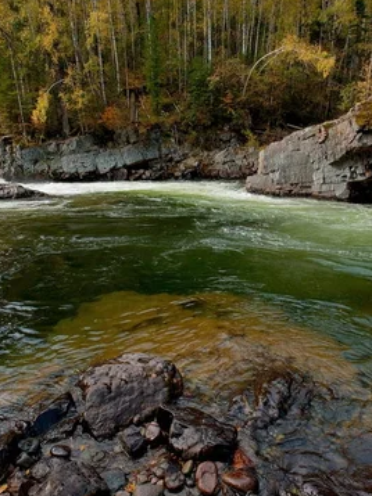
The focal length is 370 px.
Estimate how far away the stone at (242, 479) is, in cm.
285.7
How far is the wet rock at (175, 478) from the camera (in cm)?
290.7
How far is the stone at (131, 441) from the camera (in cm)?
330.7
